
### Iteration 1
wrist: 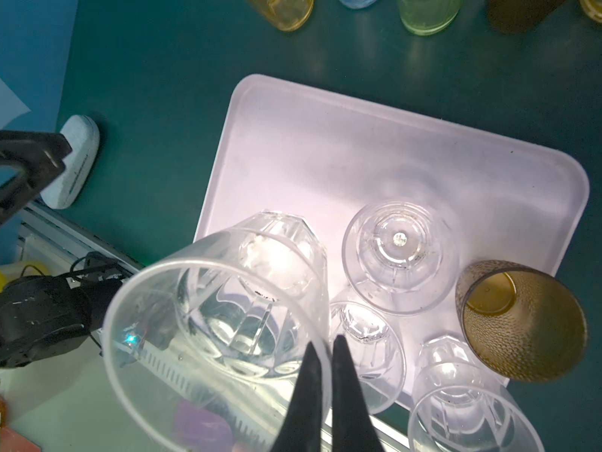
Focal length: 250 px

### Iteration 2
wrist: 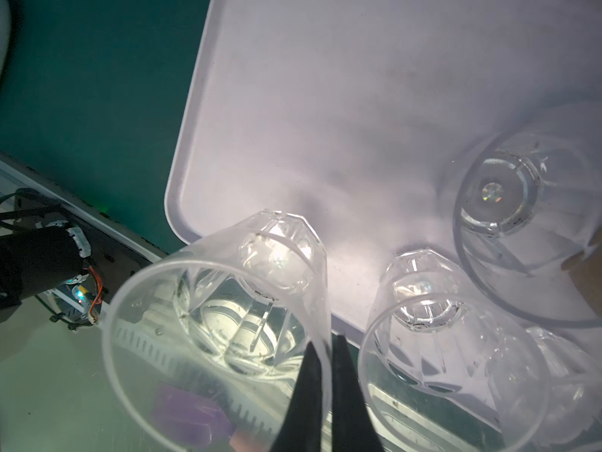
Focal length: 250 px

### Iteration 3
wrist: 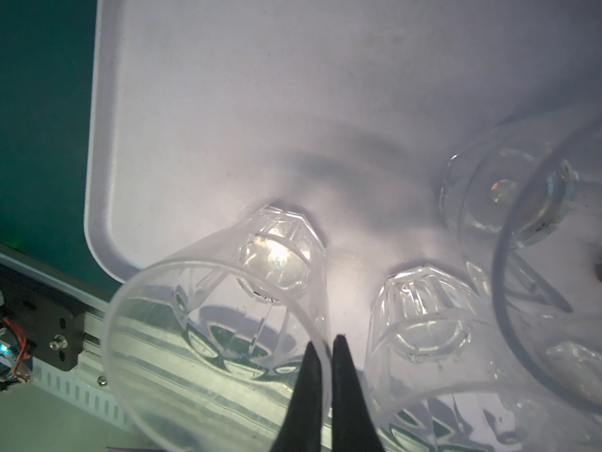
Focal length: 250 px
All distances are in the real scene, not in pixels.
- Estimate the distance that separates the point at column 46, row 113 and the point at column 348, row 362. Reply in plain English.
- Looks like 25.8 cm.
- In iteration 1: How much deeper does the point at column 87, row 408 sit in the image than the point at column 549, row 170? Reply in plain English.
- by 28.4 cm
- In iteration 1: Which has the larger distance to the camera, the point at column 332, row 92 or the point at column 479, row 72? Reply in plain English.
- The point at column 332, row 92, I'd say.
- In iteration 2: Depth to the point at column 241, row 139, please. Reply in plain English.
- Depth: 22.6 cm.
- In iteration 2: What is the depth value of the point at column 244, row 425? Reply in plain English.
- 11.3 cm from the camera.
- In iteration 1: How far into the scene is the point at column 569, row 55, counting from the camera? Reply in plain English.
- 20.2 cm.
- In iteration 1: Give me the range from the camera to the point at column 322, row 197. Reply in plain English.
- Roughly 29.9 cm from the viewpoint.
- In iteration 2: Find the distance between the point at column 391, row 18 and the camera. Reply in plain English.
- I'd estimate 16.8 cm.
